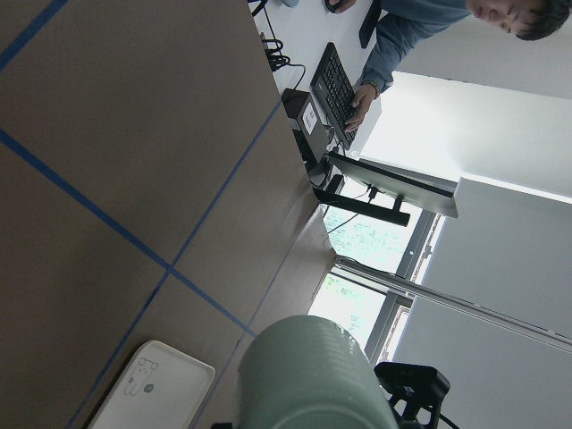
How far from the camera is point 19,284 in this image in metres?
0.468

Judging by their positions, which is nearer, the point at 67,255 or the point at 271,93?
the point at 67,255

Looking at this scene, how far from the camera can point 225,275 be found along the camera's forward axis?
2.830 ft

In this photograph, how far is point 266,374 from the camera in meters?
0.147

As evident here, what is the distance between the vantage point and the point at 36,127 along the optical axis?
0.431 metres

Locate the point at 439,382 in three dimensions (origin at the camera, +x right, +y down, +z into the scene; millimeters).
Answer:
(148, 161, 400)

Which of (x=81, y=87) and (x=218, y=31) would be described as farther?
(x=218, y=31)

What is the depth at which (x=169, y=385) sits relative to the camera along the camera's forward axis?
801 millimetres

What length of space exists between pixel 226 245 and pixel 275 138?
24.2 cm

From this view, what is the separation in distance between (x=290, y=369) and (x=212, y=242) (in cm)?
64.7

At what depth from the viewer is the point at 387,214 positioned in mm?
1236

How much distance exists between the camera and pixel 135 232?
600 millimetres

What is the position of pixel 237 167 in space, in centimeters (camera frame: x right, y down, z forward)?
(-9.1, -9.1, 77.5)

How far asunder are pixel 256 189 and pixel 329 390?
737 mm

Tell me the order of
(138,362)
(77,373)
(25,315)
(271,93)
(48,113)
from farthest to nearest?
(271,93) > (138,362) > (77,373) > (25,315) > (48,113)

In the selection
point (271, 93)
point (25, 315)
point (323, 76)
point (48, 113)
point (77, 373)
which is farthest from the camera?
point (323, 76)

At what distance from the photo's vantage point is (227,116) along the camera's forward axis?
0.701 metres

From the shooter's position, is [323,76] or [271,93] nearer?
[271,93]

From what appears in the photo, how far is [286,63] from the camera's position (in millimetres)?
890

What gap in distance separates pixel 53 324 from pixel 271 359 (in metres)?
0.480

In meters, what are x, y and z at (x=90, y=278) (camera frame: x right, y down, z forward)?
(-0.262, 0.083, 0.556)

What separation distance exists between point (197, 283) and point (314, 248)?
1.805ft

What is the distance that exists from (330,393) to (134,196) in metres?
0.505
